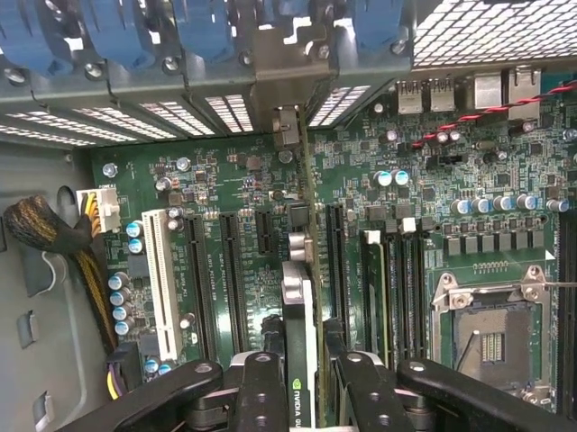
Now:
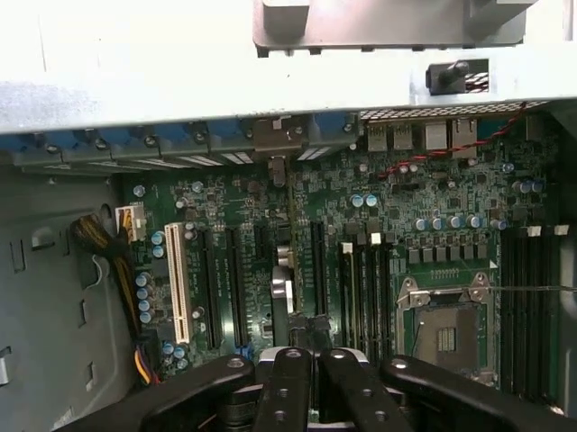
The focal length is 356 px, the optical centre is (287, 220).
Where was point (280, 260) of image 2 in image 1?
[293, 253]
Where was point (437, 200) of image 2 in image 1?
[482, 176]
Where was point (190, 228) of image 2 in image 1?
[175, 215]
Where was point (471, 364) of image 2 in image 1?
[522, 376]
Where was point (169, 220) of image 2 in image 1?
[148, 207]
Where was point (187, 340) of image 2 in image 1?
[174, 355]
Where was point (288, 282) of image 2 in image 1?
[306, 280]
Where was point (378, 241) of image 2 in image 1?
[412, 228]
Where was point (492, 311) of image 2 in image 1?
[548, 313]
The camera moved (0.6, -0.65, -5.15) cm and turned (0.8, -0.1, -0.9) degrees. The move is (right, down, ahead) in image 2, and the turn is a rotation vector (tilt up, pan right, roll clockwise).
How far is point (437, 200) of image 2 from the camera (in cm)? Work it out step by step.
Match in image 1: (482, 176)
Lens distortion: small
Without the rotation = (482, 176) rotated by (-0.8, 0.1, 0.9) degrees = (483, 184)
Parallax in x = 483 − 437 = 46 px
Pixels from centre = 483 − 287 = 196 px
Depth = (focal length × move right − pixels from centre × move ahead) ÷ parallax = (356 × 0.6 − 196 × (-5.15)) ÷ 46 = (213.6 − (-1009.4)) ÷ 46 = 1223 ÷ 46 = 26.6 cm
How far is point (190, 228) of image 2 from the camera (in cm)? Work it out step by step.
Match in image 1: (175, 215)
Lens distortion: small
Without the rotation = (175, 215) rotated by (-0.8, 0.1, 0.9) degrees = (176, 218)
Parallax in x = 176 − 190 = -14 px
Pixels from centre = 176 − 287 = -111 px
Depth = (focal length × move right − pixels from centre × move ahead) ÷ parallax = (356 × 0.6 − (-111) × (-5.15)) ÷ (-14) = (213.6 − 571.65) ÷ (-14) = -358.05 ÷ (-14) = 25.6 cm
